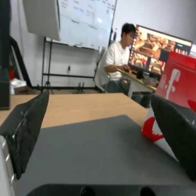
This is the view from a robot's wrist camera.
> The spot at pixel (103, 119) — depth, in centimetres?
64 cm.
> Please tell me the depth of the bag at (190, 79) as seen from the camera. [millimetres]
That's 408 mm.
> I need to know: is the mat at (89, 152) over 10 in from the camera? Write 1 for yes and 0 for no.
1
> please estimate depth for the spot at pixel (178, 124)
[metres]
I'd say 0.10 m.
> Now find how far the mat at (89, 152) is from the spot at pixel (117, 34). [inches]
Roughly 142 in in a straight line.
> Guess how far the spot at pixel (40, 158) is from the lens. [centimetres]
36 cm from the camera.
